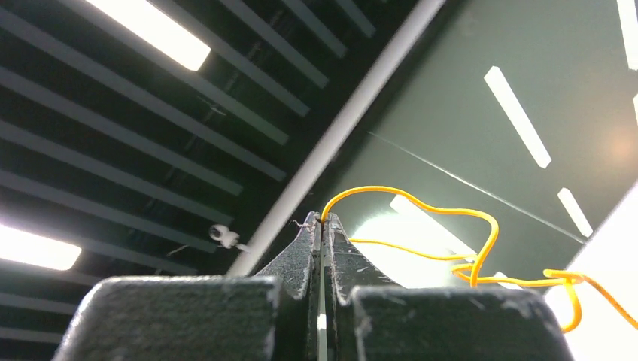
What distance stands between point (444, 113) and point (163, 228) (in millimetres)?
1273

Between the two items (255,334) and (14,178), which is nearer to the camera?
(255,334)

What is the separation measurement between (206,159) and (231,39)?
1.741 feet

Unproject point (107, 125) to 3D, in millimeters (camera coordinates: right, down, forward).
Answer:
(-812, -208, 1208)

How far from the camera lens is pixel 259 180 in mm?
1620

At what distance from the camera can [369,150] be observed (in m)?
1.409

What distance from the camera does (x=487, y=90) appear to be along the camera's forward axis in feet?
3.596

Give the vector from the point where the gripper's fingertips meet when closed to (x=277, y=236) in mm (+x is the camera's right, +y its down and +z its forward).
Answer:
(-219, 241, 1365)

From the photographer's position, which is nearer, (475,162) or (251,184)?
(475,162)

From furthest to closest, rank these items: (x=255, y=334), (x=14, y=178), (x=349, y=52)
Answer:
(x=349, y=52) → (x=14, y=178) → (x=255, y=334)

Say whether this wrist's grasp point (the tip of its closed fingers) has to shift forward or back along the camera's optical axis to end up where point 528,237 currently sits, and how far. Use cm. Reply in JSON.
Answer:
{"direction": "forward", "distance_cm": 68.0}

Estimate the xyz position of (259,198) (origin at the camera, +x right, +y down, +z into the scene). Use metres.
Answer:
(-0.316, 0.086, 1.596)

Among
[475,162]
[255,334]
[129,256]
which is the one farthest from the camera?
[129,256]

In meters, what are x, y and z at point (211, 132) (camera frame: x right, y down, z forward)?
(-0.488, -0.206, 1.398)

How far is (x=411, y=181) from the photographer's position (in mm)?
1200

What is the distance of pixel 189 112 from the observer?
136.1cm

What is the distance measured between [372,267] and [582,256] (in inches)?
28.51

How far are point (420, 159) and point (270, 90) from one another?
2.389 ft

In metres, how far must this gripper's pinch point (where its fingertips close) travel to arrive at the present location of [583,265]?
0.685

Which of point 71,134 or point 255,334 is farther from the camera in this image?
point 71,134

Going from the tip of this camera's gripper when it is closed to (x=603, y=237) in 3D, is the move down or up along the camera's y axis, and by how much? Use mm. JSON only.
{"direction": "down", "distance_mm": 87}

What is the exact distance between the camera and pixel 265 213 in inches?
61.57

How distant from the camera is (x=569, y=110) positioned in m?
0.872

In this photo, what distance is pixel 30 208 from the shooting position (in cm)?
121.8

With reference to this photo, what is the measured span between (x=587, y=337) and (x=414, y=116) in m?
0.908

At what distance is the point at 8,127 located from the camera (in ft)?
3.543

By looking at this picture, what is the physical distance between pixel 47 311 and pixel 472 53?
1983 millimetres
